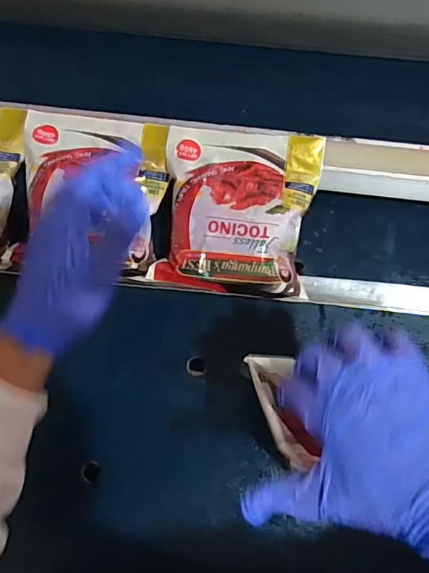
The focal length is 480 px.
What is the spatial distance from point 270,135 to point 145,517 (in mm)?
371

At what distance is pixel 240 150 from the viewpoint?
44.9 centimetres

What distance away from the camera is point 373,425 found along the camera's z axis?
27.2 cm

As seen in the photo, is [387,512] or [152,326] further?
[152,326]

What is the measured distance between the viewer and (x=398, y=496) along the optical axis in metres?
0.259

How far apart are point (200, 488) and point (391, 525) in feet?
0.716

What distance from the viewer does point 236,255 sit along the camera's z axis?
1.380 feet

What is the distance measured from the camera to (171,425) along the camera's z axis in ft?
1.496

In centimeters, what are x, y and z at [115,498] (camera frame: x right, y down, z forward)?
(-8.9, 19.2, 43.5)

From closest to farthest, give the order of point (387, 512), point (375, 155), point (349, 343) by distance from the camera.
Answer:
point (387, 512), point (349, 343), point (375, 155)

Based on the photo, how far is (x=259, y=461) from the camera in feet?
1.458

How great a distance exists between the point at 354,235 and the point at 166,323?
0.206 metres

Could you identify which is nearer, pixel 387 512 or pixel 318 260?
pixel 387 512

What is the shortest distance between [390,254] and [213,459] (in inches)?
10.37

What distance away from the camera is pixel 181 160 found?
1.478 feet

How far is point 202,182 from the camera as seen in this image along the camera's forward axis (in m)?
0.438

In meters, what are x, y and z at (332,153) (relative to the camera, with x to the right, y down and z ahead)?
(0.112, -0.127, 0.447)

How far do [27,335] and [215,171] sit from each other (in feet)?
0.761

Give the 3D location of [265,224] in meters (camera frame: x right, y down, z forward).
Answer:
(0.046, -0.055, 0.423)

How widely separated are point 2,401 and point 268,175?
0.291 meters

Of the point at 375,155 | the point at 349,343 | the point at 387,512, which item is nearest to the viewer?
the point at 387,512

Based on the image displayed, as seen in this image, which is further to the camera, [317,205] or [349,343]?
[317,205]

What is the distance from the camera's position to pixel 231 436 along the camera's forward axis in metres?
0.453
